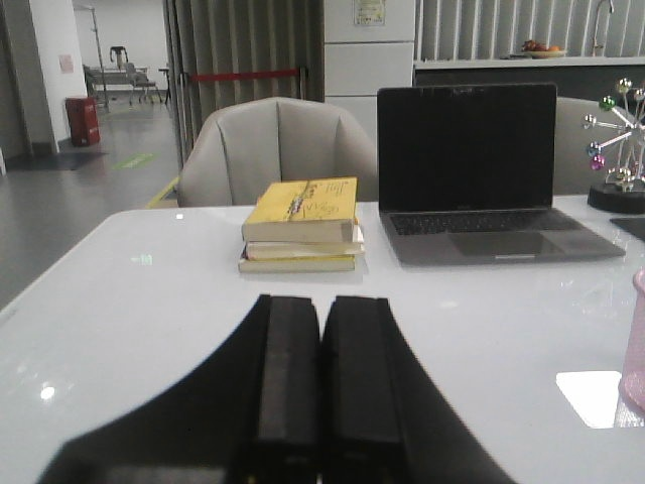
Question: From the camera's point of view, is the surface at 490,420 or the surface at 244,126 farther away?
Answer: the surface at 244,126

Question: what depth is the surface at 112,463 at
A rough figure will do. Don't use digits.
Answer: two inches

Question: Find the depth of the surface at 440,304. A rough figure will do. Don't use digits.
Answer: twenty-two inches

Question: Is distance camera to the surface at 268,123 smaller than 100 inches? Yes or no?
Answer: yes

